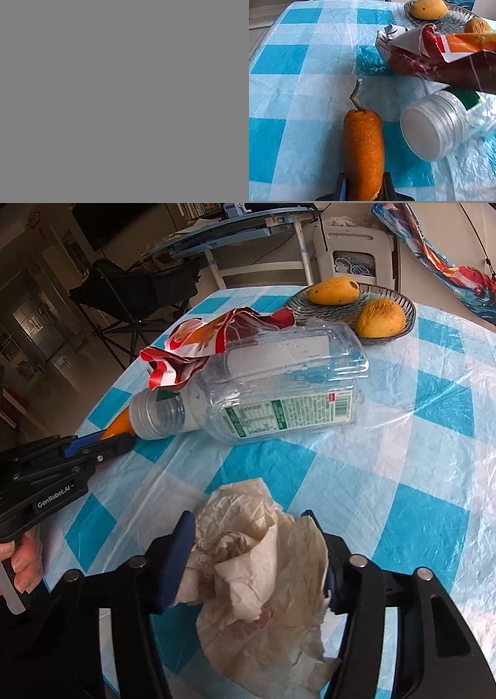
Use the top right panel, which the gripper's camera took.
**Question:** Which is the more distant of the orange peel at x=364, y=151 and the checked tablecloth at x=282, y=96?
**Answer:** the checked tablecloth

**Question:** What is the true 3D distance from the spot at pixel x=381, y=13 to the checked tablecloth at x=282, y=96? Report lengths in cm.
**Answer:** 20.5cm

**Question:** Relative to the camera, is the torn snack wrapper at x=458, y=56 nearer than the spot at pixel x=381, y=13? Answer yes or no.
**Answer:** yes

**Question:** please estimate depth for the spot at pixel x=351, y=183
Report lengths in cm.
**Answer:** 10.3cm

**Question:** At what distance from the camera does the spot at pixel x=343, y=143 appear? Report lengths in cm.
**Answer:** 12.4cm

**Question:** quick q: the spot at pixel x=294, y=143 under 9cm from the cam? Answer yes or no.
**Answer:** no

